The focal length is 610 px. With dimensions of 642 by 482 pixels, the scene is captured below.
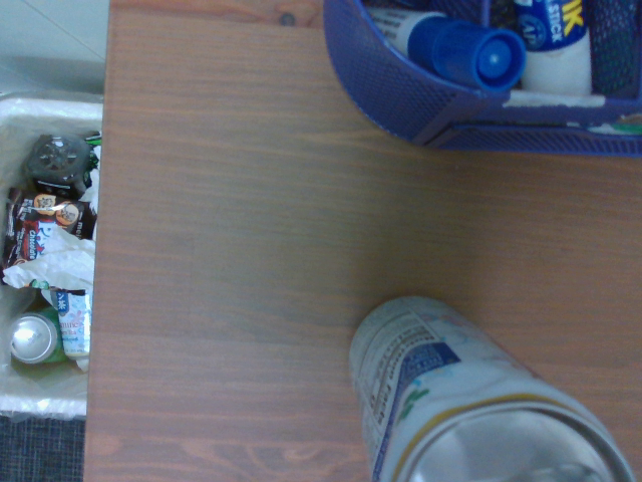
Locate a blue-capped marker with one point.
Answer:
[465, 51]

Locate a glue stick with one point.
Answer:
(553, 45)

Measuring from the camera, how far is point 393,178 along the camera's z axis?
11.03 inches

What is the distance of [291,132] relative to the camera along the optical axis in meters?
0.279

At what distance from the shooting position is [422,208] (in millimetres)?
281

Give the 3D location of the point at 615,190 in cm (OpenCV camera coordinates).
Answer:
(13.3, -2.0, 27.8)

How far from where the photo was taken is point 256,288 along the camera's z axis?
0.282 m

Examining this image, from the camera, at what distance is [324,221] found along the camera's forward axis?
0.281 metres

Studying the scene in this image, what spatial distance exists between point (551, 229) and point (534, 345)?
54 mm

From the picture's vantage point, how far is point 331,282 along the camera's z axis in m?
0.282

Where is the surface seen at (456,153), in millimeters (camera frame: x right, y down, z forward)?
(62, -38, 280)

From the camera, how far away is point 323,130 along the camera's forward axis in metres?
0.279

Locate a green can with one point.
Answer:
[39, 338]

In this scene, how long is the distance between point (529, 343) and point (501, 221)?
57 mm

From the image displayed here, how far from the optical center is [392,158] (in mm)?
280
